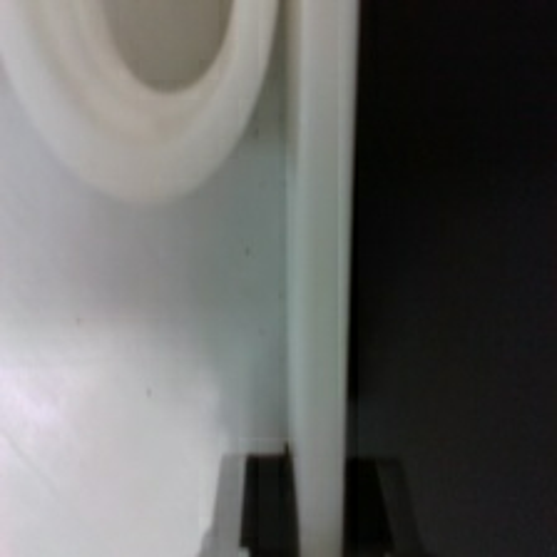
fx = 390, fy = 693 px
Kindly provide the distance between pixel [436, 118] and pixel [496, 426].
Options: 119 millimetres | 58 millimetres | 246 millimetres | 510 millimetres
58 millimetres
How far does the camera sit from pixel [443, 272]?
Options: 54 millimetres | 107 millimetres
107 millimetres
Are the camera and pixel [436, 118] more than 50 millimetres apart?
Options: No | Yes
Yes
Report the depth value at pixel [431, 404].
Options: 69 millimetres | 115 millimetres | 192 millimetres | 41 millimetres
115 millimetres
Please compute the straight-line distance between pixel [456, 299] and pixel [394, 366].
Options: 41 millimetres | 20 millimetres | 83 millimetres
20 millimetres
